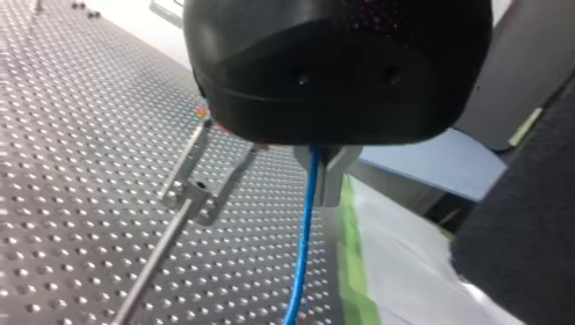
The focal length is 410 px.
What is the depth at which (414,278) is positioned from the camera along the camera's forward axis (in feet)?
2.093

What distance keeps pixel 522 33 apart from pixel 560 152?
0.644 m

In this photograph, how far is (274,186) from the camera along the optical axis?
59.4cm

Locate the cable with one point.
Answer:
[303,244]

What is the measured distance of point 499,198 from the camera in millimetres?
785

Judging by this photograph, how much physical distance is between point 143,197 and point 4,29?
327mm

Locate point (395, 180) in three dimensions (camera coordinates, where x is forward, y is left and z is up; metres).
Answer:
(1.155, -0.289, -0.015)

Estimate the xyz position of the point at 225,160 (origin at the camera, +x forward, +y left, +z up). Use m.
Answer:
(0.574, 0.093, 0.021)

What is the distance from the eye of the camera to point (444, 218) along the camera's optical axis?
52.64 inches

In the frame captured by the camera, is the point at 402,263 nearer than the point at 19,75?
No

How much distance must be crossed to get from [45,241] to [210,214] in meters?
0.148

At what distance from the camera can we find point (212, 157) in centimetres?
55.5

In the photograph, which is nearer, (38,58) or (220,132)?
(38,58)

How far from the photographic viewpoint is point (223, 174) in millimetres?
534

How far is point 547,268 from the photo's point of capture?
0.719 metres

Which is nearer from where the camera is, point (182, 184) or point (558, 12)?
point (182, 184)

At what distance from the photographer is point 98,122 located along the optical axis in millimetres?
465
